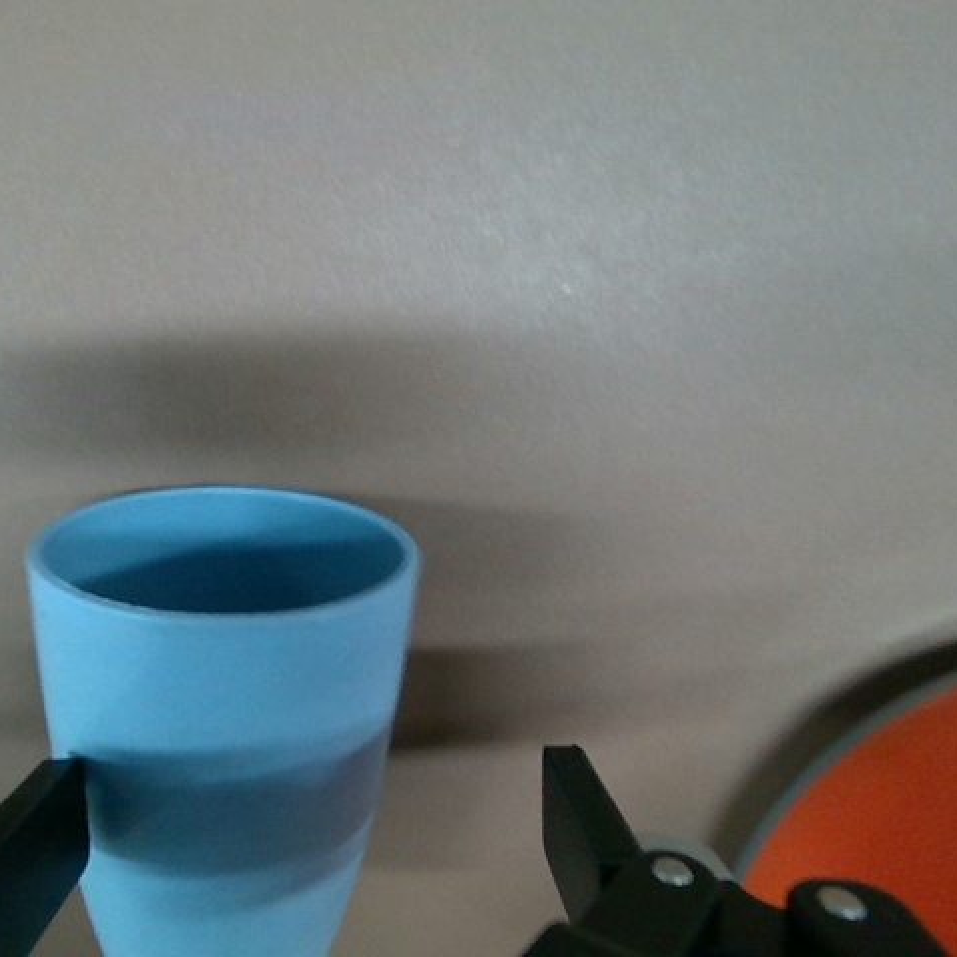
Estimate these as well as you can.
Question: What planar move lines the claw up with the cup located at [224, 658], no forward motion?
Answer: Left: 1.5 centimetres, up: 3.1 centimetres

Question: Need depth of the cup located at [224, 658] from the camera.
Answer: About 13.7 centimetres

